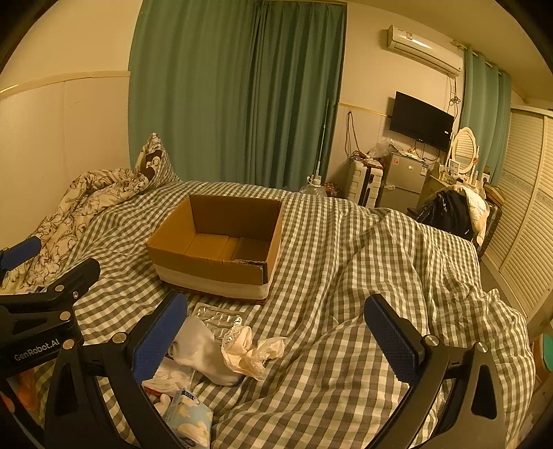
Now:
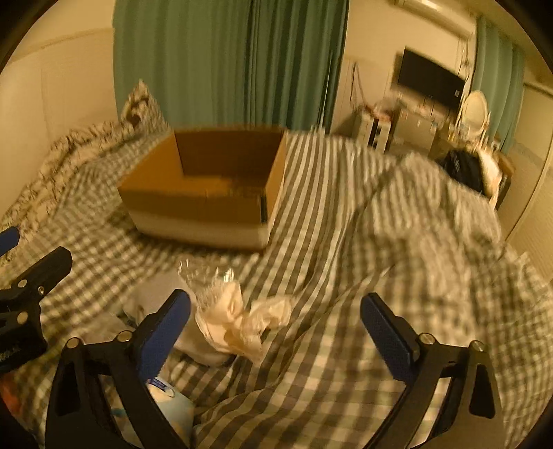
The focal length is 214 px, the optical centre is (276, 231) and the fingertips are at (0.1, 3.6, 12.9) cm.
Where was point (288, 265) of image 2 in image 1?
[283, 313]
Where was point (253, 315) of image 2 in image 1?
[260, 349]
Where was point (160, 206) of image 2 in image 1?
[185, 265]
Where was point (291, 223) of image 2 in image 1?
[286, 279]
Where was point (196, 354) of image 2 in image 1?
[215, 376]
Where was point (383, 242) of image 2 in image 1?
[358, 295]
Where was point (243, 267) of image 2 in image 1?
[248, 314]
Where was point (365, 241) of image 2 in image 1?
[344, 294]
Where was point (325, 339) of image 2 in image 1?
[307, 365]
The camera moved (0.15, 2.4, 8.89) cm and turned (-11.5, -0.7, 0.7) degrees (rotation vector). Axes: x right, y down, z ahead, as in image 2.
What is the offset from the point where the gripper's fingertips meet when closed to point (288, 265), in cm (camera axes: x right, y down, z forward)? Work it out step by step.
In image 1: (283, 313)
Lens distortion: small
Without the rotation = (283, 313) rotated by (11.5, 0.7, -0.7) degrees = (286, 267)
Disparity in x = 286 - 288 = -2 px, too small to triangulate
Depth by eye ≈ 28.7 cm
Right of the camera = (x - centre x) · depth / focal length = (288 - 276) · 28.7 / 214 = 1.6 cm
Down from the camera = (y - centre y) · depth / focal length = (265 - 231) · 28.7 / 214 = 4.6 cm
From the fingertips = (right, down, depth) - fingertips = (1.6, 4.6, 28.7) - (0.1, 3.6, 12.9) = (1.5, 1.0, 15.8) cm
If I closed now, would that point be between the fingertips? no
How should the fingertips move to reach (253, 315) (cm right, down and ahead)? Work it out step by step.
In image 1: (260, 349)
Lens distortion: too large to triangulate
Depth by eye ≈ 16.9 cm
Right of the camera ≈ -1.9 cm
Down from the camera ≈ 7.0 cm
From the fingertips = (right, down, depth) - fingertips = (-1.9, 7.0, 16.9) - (0.1, 3.6, 12.9) = (-2.0, 3.4, 4.0) cm
If I closed now, would that point be between the fingertips? no
